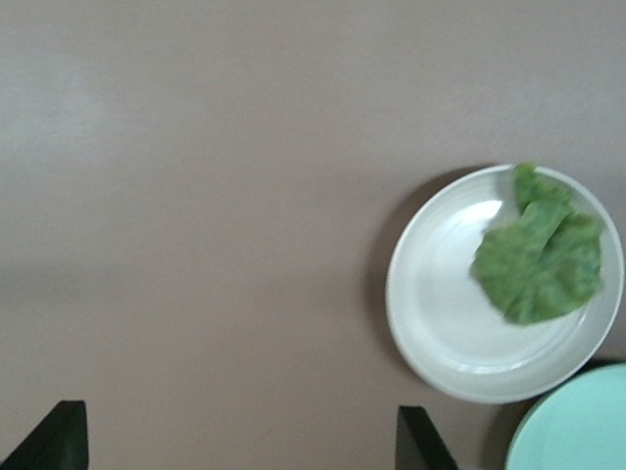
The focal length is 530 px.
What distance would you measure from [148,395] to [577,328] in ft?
1.22

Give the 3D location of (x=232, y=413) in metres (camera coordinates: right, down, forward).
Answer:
(-0.070, 0.155, 0.454)

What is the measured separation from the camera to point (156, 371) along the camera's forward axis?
43.9 cm

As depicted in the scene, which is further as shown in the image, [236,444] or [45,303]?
[236,444]

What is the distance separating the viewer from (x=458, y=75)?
42.8cm

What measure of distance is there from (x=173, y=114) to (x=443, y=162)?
0.22 meters

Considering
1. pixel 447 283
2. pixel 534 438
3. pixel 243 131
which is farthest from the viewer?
pixel 534 438

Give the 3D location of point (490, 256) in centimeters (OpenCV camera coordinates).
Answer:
(14.5, 1.7, 44.3)

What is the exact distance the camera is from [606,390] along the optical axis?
0.48m

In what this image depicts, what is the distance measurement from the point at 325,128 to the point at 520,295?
0.706 feet

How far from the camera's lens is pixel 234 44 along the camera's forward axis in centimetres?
40.3

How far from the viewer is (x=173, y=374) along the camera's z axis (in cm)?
44.2

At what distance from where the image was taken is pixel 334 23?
16.13 inches

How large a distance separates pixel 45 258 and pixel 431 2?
369 mm

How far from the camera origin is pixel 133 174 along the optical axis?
16.13 inches

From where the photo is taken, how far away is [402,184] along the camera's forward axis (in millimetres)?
438

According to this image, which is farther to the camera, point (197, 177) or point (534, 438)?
point (534, 438)

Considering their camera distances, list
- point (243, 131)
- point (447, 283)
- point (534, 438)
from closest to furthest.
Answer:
point (243, 131)
point (447, 283)
point (534, 438)

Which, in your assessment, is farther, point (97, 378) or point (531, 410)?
point (531, 410)

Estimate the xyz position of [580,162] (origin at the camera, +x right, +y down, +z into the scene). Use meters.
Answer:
(0.222, -0.061, 0.453)

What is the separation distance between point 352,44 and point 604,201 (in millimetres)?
253

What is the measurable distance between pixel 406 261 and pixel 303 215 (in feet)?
0.30

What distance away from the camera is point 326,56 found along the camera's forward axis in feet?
1.35
